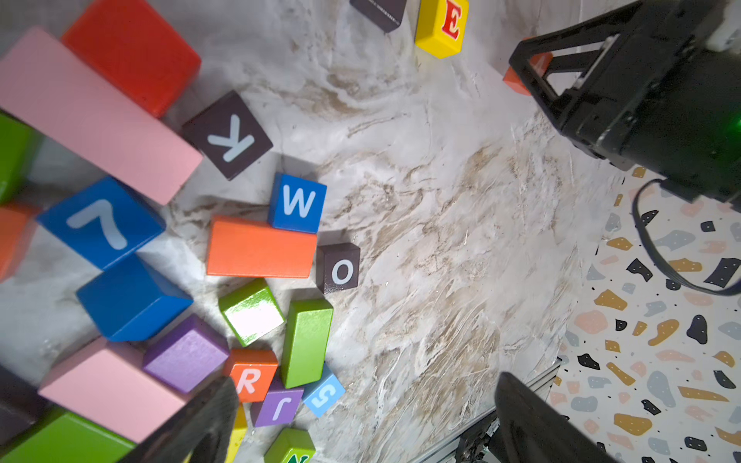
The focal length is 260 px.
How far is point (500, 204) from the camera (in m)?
0.304
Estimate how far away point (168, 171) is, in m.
0.119
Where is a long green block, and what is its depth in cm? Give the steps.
Location: (310, 314)
Endpoints: (298, 386), (313, 299)
Apparent span = √((313 - 298)² + (386 - 299)²) = 88 px
Real span ≈ 6.3 cm
Depth = focal length × real span / apparent span = 260 × 6.3 / 88 = 18.6 cm
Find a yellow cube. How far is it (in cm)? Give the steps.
Location: (444, 15)
Endpoints: (418, 23), (464, 31)
Apparent span = √((464 - 418)² + (31 - 23)²) = 47 px
Real span ≈ 3.3 cm
Depth = focal length × real span / apparent span = 260 × 3.3 / 47 = 18.3 cm
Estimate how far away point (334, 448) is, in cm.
26.4
